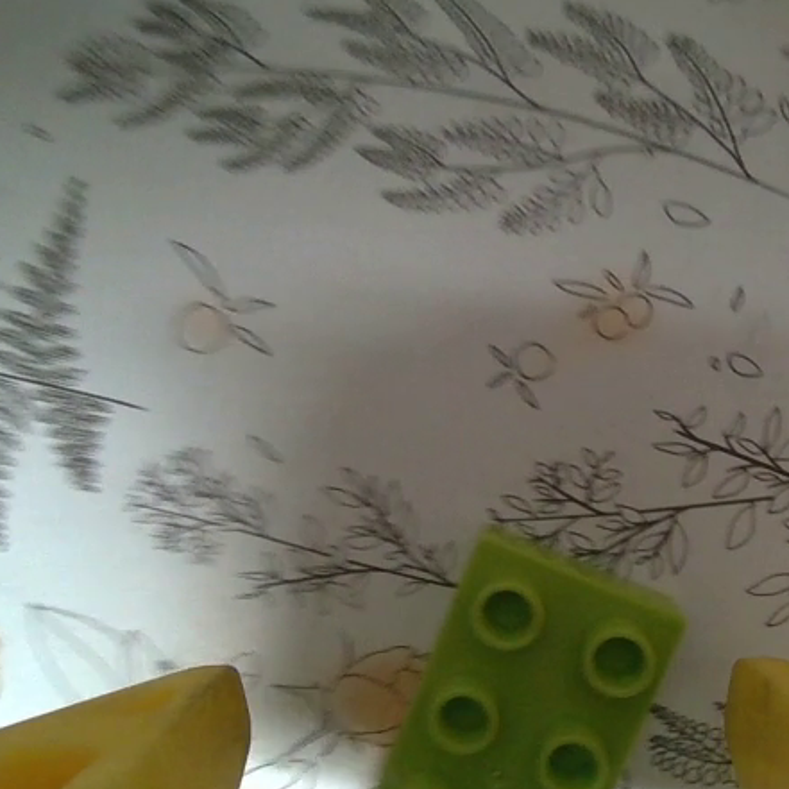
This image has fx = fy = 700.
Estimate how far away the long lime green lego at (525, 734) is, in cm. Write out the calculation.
True span ~ 3.0 cm
Opposite edges: (418, 690), (620, 774)
Span in pixels = sqrt((620 - 418)**2 + (774 - 690)**2) = 219 px
Depth = focal length * true span / span in pixels = 700 * 3.0 / 219 = 9.6 cm
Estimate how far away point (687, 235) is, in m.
0.102
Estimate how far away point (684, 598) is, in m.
0.105
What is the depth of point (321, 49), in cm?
10.5
